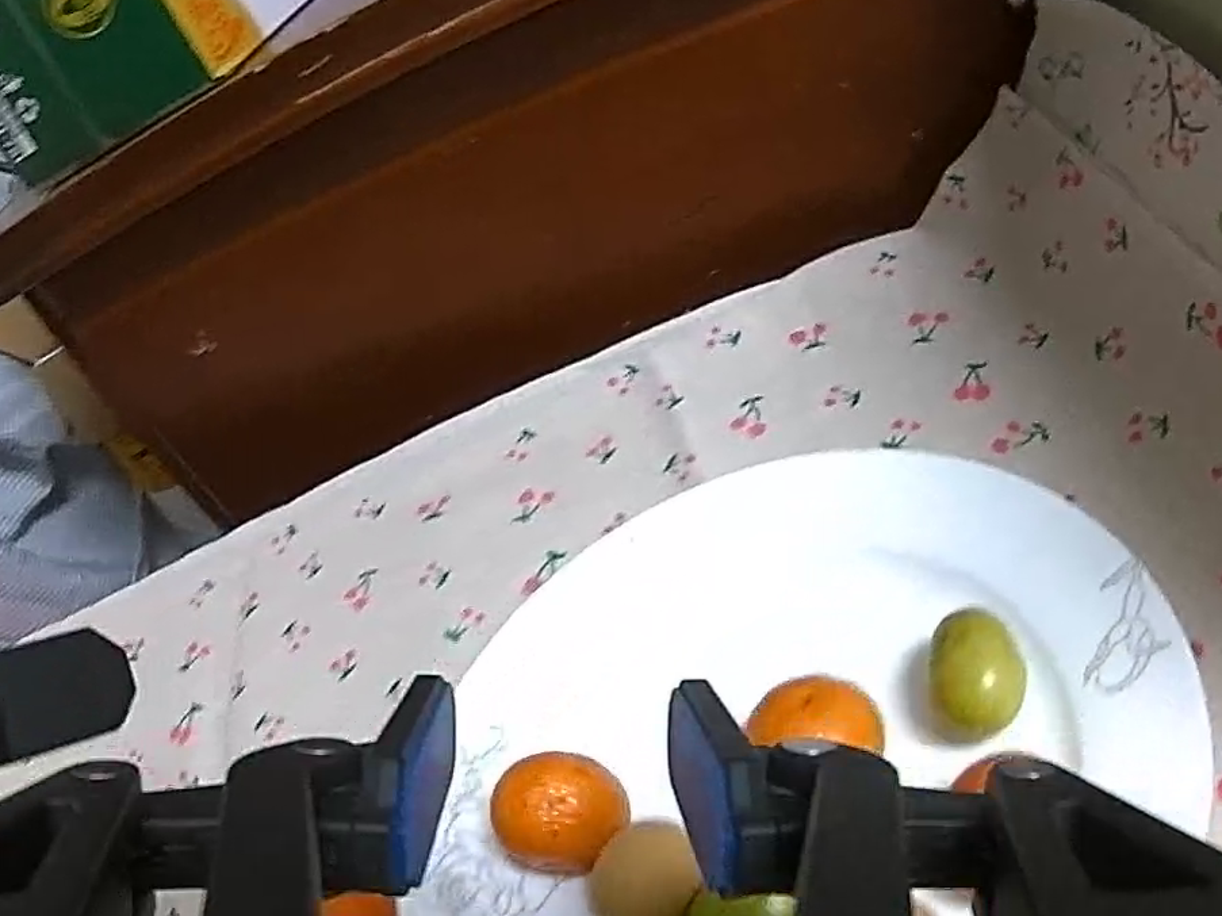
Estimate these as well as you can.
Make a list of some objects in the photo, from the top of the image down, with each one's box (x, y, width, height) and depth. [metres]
green fruit: [928, 608, 99, 132]; 0.207 m
orange fruit: [744, 675, 141, 79]; 0.215 m
orange fruit: [490, 752, 139, 122]; 0.229 m

